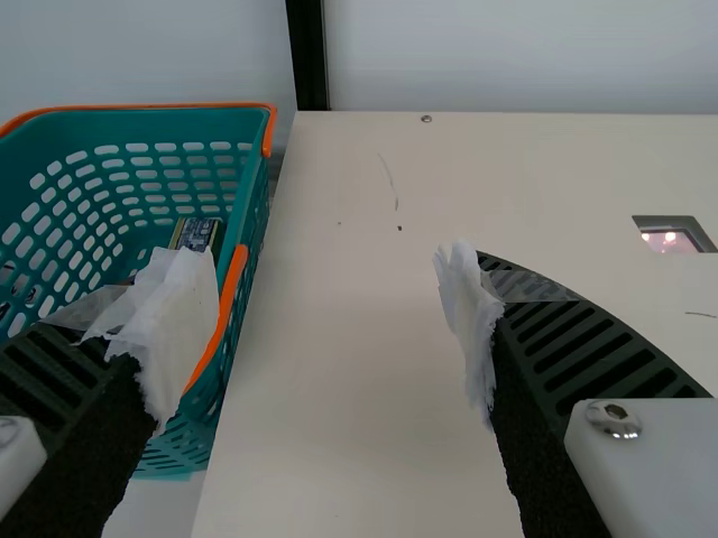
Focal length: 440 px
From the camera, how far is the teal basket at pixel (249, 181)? ~37.4 centimeters
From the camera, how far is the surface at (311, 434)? ~29.4 centimeters
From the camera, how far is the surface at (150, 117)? ~50.7 centimeters
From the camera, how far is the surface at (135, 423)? ~9.2 centimeters
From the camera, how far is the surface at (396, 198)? ~45.4 centimeters
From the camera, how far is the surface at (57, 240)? ~47.5 centimeters
